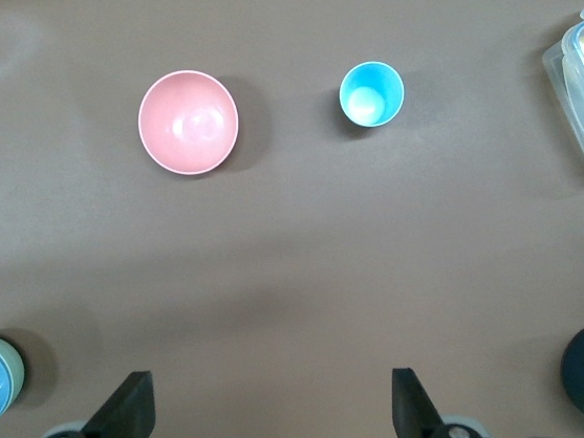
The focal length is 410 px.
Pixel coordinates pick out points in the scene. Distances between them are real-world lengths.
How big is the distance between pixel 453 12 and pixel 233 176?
0.373m

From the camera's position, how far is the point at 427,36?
54.5cm

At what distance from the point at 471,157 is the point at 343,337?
31.6 centimetres

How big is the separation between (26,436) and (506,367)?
769mm

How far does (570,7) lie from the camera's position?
52.4cm

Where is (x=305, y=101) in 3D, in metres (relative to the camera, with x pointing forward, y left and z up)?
(0.569, -0.019, 0.165)

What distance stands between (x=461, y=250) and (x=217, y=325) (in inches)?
14.79

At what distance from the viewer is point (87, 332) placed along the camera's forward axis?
0.636 meters

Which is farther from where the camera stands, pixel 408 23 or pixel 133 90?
pixel 133 90

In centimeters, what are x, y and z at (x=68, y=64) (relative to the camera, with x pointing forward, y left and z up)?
(59.7, 32.4, 22.5)

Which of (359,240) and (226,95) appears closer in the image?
(226,95)

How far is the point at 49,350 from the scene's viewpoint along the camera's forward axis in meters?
0.645

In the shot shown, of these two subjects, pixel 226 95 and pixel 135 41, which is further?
pixel 135 41

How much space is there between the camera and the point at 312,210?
58.4 cm

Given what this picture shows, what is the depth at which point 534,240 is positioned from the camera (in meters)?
0.559

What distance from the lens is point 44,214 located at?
624 mm

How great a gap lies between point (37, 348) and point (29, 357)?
2.1 cm

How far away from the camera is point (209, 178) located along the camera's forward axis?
594 mm

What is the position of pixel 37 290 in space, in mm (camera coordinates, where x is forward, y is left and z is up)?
(637, 399, -113)

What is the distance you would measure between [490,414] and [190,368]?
0.460 meters

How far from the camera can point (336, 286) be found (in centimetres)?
59.1
